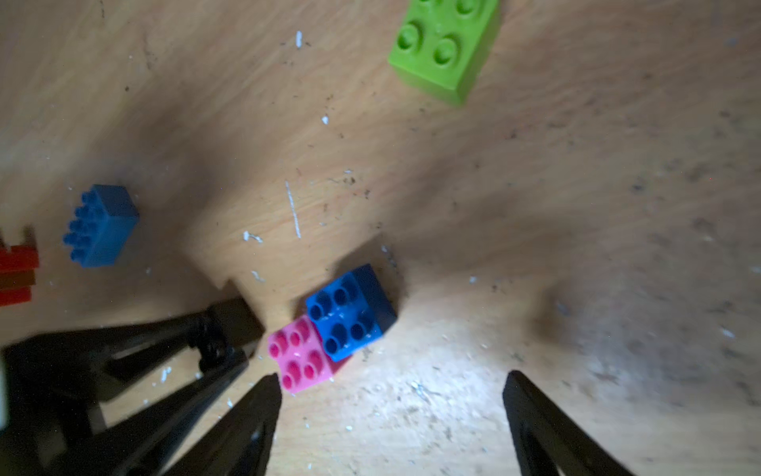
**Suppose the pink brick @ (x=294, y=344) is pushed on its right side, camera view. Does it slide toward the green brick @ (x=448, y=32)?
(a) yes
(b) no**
(b)

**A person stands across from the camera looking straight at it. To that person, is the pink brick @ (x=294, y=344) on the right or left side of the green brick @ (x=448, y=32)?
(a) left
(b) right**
(b)

